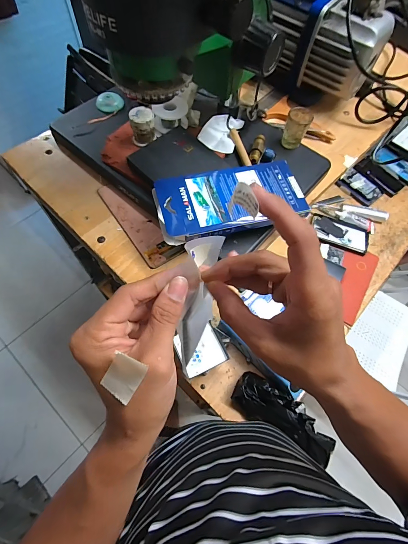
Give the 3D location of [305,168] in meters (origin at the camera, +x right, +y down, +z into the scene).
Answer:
(0.155, -0.159, 0.432)

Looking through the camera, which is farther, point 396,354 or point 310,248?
point 396,354

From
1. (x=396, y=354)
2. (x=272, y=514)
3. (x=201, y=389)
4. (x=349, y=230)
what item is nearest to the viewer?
(x=272, y=514)

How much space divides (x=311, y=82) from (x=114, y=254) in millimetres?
446

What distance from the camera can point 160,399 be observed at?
19.4 cm

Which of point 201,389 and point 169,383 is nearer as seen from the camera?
point 169,383

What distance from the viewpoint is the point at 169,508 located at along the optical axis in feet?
0.88

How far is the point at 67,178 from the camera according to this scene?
0.42m

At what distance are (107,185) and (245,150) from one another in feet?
0.69

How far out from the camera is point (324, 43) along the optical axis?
17.05 inches

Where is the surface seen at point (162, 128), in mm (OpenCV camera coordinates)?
(-63, -221, 434)

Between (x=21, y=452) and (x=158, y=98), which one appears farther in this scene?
(x=21, y=452)

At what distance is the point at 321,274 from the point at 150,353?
0.12 m

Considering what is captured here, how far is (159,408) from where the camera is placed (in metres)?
0.20

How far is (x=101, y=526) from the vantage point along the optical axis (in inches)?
8.59

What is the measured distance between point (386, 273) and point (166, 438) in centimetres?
73.7

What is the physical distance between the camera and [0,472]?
108.5 cm

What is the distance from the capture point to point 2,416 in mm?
1231

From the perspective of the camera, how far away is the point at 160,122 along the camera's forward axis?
43.2cm

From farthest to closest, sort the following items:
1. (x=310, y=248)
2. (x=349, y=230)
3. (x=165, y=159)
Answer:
(x=349, y=230), (x=165, y=159), (x=310, y=248)

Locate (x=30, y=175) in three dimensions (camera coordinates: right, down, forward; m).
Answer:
(-0.255, -0.142, 0.415)

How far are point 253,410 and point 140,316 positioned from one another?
511mm

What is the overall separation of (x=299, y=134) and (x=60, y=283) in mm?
1484
